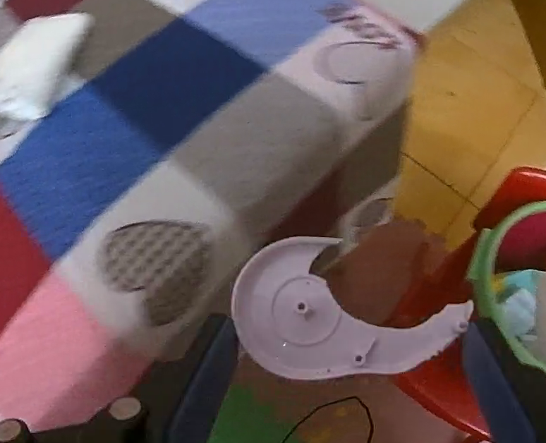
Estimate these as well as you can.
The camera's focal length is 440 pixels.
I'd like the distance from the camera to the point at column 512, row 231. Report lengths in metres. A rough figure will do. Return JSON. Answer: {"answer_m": 0.50}
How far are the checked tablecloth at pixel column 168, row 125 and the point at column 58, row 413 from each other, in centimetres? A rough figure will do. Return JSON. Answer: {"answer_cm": 15}
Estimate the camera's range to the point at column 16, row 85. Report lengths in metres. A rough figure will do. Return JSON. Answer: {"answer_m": 0.20}
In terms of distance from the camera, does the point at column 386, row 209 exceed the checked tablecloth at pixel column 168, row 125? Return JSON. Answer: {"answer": true}
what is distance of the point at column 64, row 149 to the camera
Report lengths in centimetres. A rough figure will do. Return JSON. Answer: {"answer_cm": 21}
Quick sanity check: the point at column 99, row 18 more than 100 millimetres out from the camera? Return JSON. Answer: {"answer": true}
